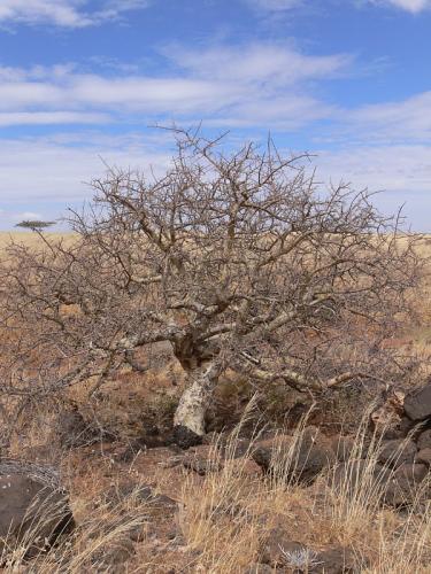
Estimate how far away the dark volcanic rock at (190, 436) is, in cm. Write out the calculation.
Opposite edges: (173, 437), (203, 437)
True size ≈ 34.0 cm
Apparent size = 203 − 173 = 30 px
Focal length ≈ 680 px
Distance = focal length × true size / apparent size = 680 × 34.0 / 30 = 770.7 cm
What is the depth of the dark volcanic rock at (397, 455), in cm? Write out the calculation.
Opposite edges: (379, 452), (416, 452)
True size ≈ 35.4 cm
Apparent size = 416 − 379 = 37 px
Distance = focal length × true size / apparent size = 680 × 35.4 / 37 = 650.6 cm
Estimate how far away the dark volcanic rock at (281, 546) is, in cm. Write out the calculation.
Opposite edges: (259, 546), (305, 546)
True size ≈ 31.1 cm
Apparent size = 305 − 259 = 46 px
Distance = focal length × true size / apparent size = 680 × 31.1 / 46 = 459.7 cm
